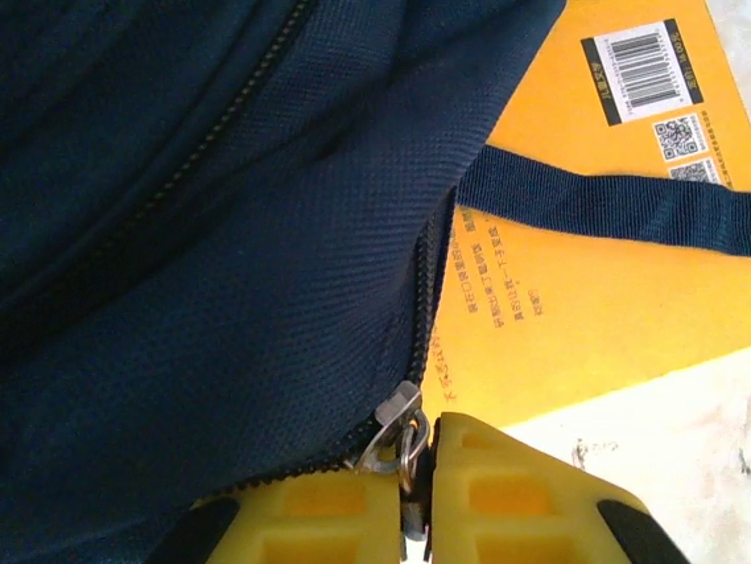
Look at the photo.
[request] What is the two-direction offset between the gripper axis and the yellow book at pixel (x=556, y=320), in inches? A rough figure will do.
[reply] 2 inches to the right, 1 inch down
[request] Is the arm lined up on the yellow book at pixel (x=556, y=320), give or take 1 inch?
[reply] No
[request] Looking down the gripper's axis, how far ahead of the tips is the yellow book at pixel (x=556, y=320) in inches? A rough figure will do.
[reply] 3 inches
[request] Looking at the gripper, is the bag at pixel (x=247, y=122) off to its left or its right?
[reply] Left
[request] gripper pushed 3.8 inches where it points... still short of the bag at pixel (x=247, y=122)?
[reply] No
